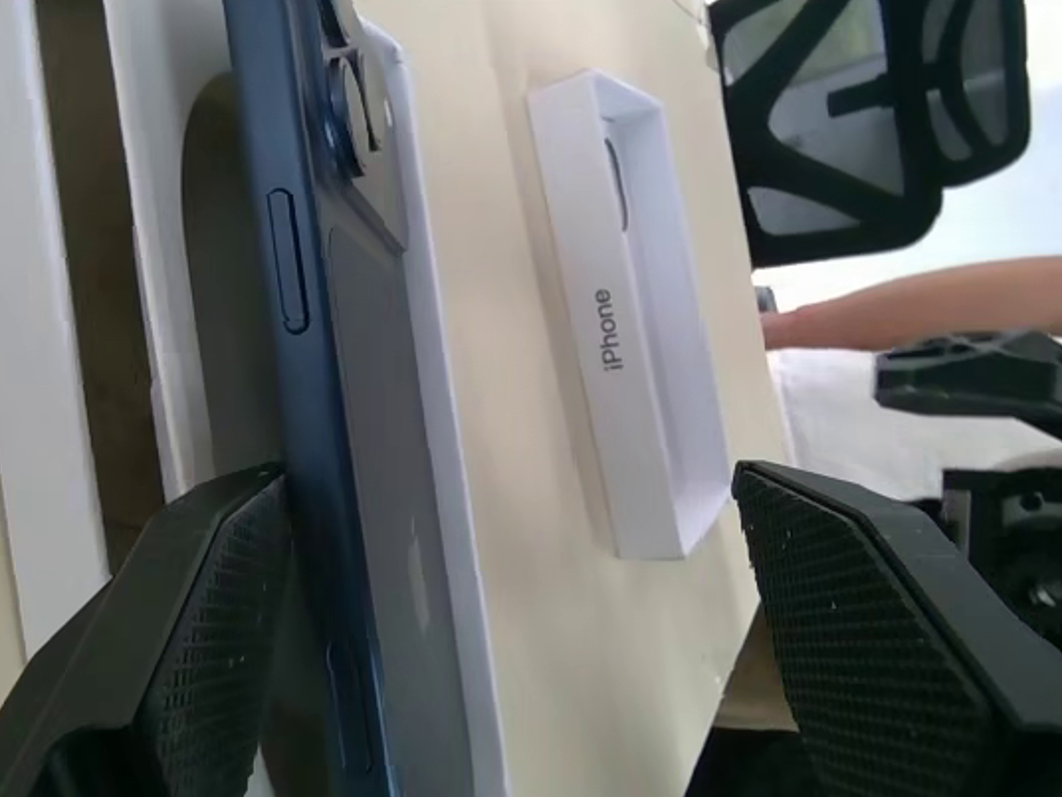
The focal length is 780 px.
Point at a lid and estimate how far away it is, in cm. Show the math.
Pixel: (635, 338)
Opposite edges: (589, 73), (683, 555)
Apparent size = √((683 − 589)² + (555 − 73)²) = 491 px
Real size ≈ 18.0 cm
Depth = focal length × real size / apparent size = 780 × 18.0 / 491 = 28.6 cm
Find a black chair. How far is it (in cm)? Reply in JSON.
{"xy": [862, 102], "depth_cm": 116.7}
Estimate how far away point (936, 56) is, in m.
1.101
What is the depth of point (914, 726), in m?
0.065
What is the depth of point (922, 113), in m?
1.139
